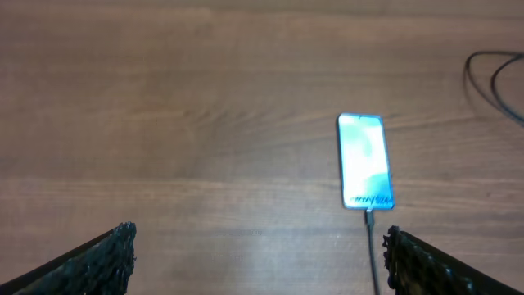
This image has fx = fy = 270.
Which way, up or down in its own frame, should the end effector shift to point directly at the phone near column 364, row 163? Down.
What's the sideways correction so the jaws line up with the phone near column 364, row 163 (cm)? Right by 16.0 centimeters.
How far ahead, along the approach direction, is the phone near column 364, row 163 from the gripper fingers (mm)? 293 millimeters.
